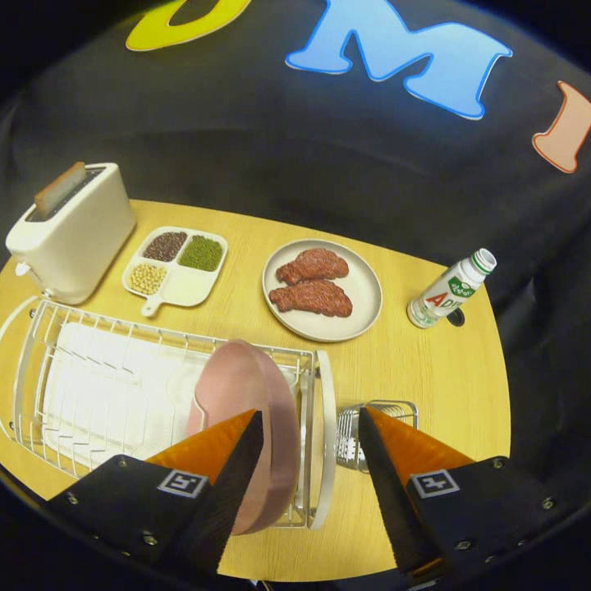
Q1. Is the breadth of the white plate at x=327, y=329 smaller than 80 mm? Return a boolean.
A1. false

